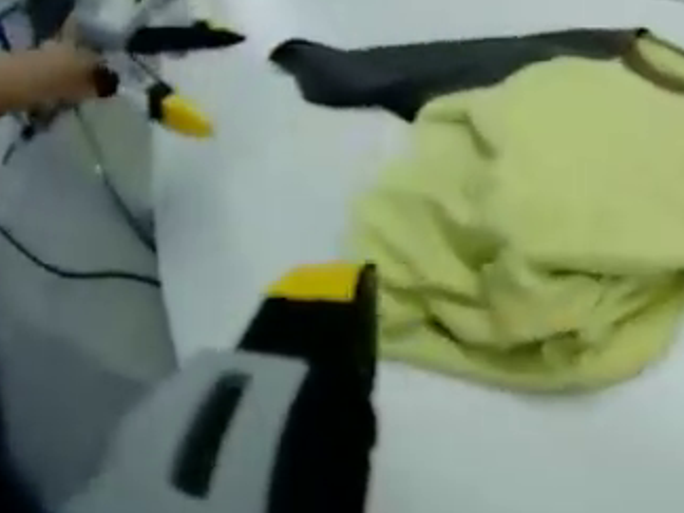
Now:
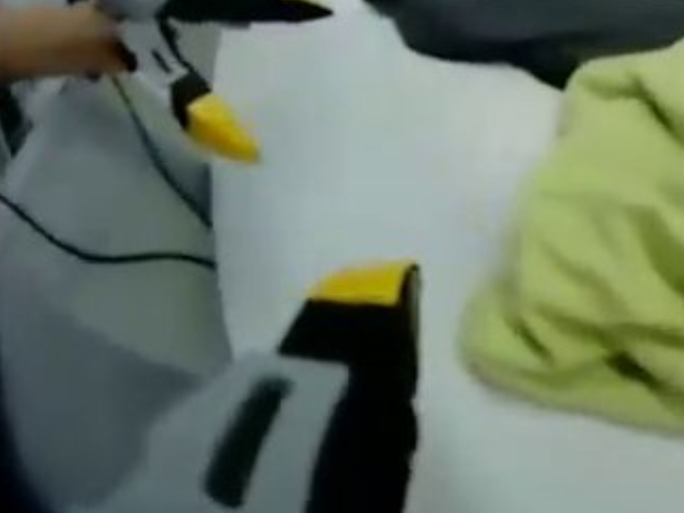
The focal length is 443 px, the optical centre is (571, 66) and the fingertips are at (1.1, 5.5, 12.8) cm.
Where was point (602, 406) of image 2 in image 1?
[427, 358]
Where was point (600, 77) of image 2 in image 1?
[438, 111]
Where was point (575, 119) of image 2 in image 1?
[414, 147]
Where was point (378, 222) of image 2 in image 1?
[277, 239]
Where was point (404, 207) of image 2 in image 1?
[294, 226]
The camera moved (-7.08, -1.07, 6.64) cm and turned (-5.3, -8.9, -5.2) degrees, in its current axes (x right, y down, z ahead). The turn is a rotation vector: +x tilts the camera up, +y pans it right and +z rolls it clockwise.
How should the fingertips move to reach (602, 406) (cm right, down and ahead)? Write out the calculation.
Same point in image 1: (427, 358)
Lens distortion: too large to triangulate
Depth by eye: about 13.7 cm
Right of the camera: about 1.2 cm
Down from the camera: about 13.4 cm
Offset = (right, down, depth) - fingertips = (1.2, 13.4, 13.7) - (1.1, 5.5, 12.8) = (0.1, 7.9, 0.9) cm
Between the fingers? no
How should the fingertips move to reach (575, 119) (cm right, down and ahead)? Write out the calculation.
Same point in image 1: (414, 147)
Lens distortion: too large to triangulate
Depth by eye: about 26.5 cm
Right of the camera = (x - centre x) * depth / focal length = (575 - 571) * 26.5 / 443 = 0.2 cm
Down from the camera = (y - centre y) * depth / focal length = (119 - 66) * 26.5 / 443 = 3.2 cm
Offset = (right, down, depth) - fingertips = (0.2, 3.2, 26.5) - (1.1, 5.5, 12.8) = (-0.9, -2.3, 13.7) cm
Between the fingers? no
